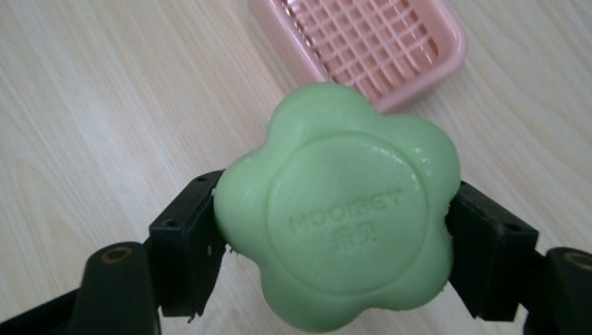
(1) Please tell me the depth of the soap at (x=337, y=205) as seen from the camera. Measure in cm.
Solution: 6.7 cm.
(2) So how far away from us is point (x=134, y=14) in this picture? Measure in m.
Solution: 0.193 m.
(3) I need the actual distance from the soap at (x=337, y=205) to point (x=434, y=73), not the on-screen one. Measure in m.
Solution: 0.127 m.
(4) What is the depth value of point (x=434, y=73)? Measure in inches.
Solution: 6.3 in.
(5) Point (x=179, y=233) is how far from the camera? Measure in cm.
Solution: 6.4 cm.
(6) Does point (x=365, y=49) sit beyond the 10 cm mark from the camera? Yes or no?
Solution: Yes.
